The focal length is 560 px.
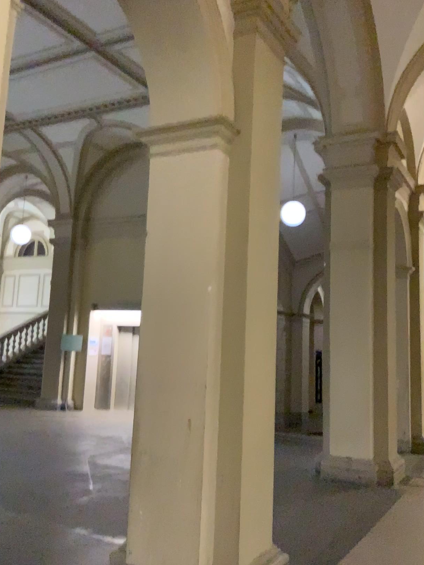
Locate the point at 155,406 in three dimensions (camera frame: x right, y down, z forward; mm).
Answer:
(-382, 844, 3830)

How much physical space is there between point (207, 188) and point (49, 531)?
3.07 meters

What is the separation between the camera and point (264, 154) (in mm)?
4182

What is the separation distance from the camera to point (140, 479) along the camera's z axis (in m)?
3.80

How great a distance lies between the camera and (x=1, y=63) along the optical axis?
2051mm

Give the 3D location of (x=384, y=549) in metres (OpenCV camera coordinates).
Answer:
(1.39, 2.14, 4.52)

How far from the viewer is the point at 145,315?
397 cm

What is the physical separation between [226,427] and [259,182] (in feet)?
5.81

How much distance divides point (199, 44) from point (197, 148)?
27.9 inches

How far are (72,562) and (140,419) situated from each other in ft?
4.19

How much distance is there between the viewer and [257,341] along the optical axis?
4037 mm

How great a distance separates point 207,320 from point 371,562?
92.1 inches

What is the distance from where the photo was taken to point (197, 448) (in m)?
3.62

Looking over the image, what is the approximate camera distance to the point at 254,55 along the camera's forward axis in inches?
164

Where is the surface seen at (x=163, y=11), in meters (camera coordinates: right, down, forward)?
(-0.33, -1.85, 3.76)

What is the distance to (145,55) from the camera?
404cm

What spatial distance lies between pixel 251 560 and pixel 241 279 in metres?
1.89

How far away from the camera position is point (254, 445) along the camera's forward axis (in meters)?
3.97
